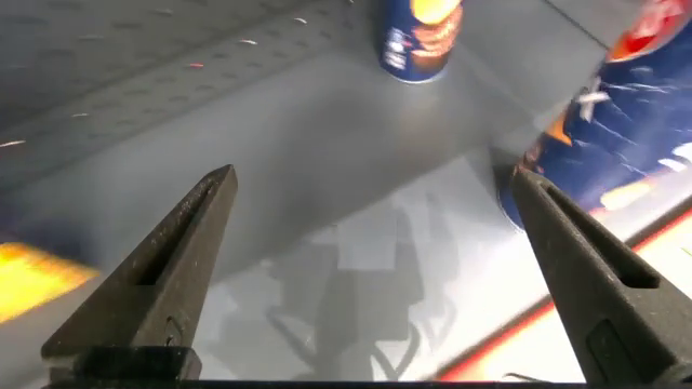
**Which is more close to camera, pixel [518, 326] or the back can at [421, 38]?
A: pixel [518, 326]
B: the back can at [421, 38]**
A: pixel [518, 326]

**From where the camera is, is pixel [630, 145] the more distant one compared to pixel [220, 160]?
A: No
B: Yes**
A: No

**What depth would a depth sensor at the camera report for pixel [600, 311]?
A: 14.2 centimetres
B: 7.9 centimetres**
B: 7.9 centimetres

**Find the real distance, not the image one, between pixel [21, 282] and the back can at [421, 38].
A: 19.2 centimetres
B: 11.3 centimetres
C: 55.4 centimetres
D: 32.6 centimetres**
D: 32.6 centimetres

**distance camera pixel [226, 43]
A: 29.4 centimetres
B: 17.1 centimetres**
A: 29.4 centimetres

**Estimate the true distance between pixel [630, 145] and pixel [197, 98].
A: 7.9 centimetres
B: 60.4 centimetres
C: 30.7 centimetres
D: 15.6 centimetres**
C: 30.7 centimetres

